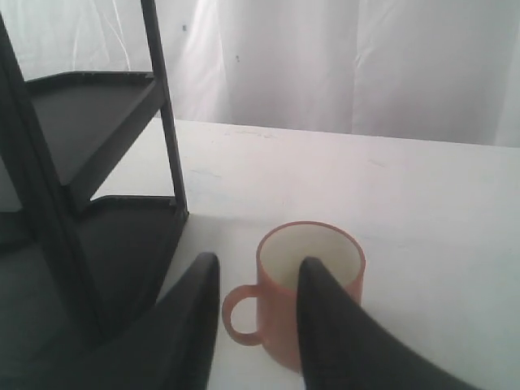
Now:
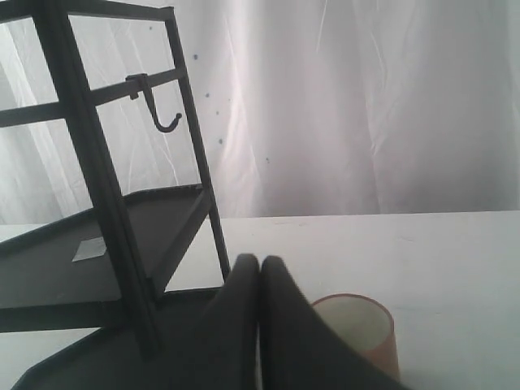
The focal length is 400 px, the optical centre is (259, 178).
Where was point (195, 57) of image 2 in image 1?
out of view
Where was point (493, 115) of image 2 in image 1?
[495, 37]
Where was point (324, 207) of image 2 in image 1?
[294, 120]
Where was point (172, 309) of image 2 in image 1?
[112, 216]
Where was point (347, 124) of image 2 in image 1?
[334, 26]
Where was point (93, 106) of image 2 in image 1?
out of view
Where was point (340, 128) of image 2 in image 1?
[325, 30]
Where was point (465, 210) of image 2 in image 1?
[440, 139]
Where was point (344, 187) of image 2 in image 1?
[318, 100]
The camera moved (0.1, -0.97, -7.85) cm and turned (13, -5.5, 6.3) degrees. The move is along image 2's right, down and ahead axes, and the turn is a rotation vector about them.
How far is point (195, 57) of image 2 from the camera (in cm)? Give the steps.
In image 1: out of view, so can't triangulate
Depth ≈ 83.9 cm
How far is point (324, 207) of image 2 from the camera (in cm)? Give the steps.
In image 1: (294, 120)
Lens distortion: small
With the camera's turn undone = (294, 120) rotated by (-13, 5.5, -6.3) degrees = (331, 205)
Shift in x = 331 - 324 = 7 px, too small to triangulate
Depth ≈ 86.4 cm
